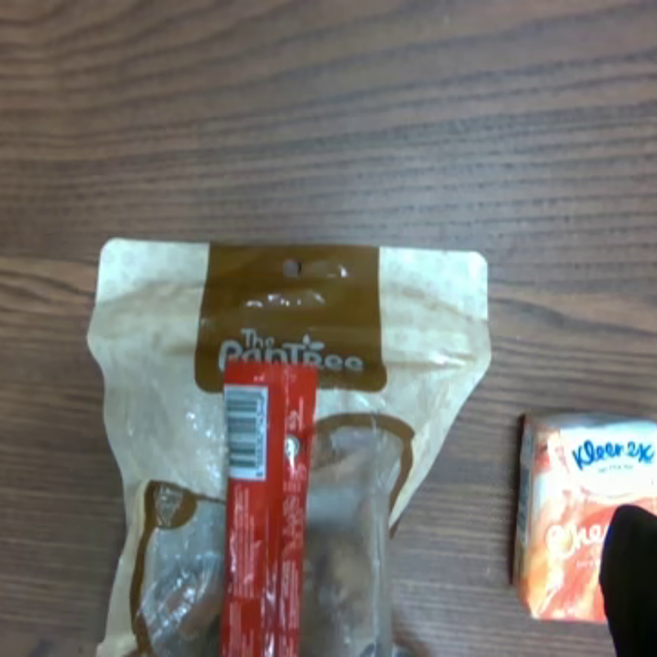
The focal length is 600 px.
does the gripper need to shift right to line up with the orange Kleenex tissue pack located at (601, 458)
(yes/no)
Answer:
Yes.
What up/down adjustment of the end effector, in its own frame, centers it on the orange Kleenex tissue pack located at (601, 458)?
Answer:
66 millimeters down.
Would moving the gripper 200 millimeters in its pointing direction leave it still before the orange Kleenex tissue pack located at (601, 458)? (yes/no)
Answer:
No.
